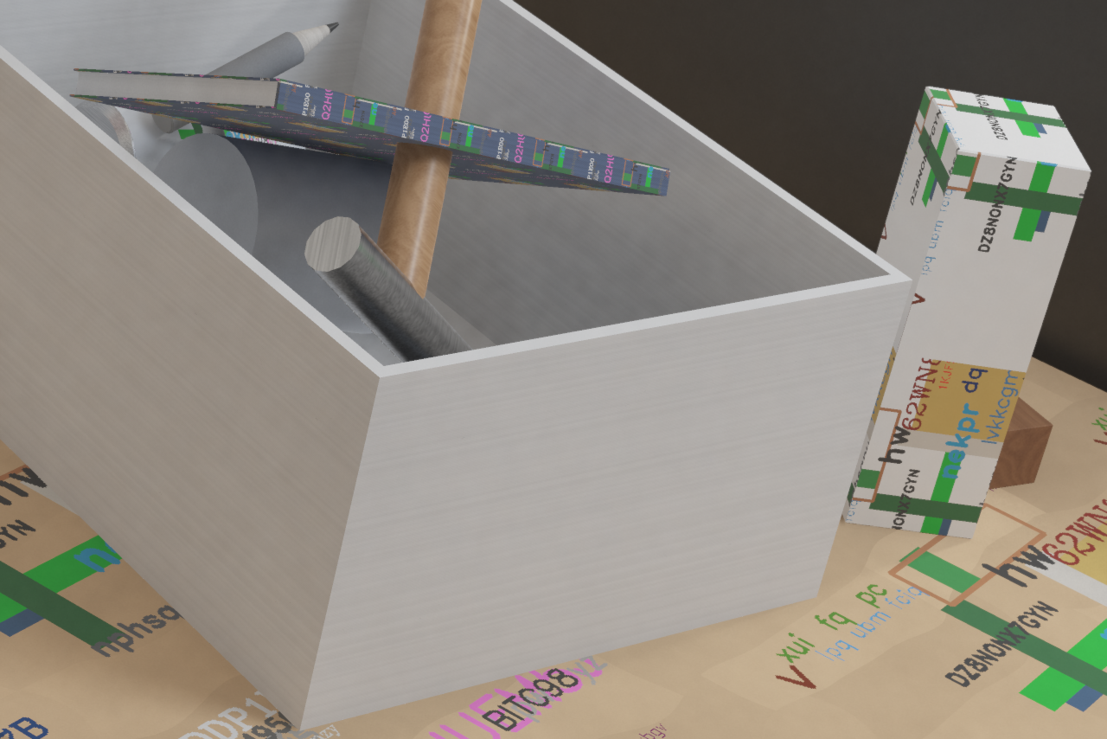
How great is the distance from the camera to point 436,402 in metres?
1.405

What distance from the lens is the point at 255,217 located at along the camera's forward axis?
1581 mm

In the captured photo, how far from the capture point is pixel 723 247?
5.408 feet

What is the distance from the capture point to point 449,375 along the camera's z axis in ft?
4.600

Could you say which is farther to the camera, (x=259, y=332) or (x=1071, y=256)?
(x=1071, y=256)

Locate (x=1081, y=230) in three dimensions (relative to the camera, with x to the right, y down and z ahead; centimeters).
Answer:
(28.7, -7.5, 190.6)

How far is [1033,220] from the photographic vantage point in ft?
5.387

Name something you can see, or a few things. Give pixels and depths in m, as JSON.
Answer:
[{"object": "box", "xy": [964, 303], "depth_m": 1.659}, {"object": "hammer", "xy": [410, 207], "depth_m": 1.522}]

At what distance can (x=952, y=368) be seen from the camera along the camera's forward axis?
1.676m

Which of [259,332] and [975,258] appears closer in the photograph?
[259,332]

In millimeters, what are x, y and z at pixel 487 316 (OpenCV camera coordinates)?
(-34, -27, 1792)

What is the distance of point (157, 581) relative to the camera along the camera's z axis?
1.521 m

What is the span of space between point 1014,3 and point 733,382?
0.451 metres

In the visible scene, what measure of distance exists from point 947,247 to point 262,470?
0.375m

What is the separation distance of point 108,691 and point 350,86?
49.6 centimetres

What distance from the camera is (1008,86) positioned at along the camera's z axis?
1904 mm

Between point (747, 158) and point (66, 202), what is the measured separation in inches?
22.64

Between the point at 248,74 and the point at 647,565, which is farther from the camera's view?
the point at 248,74
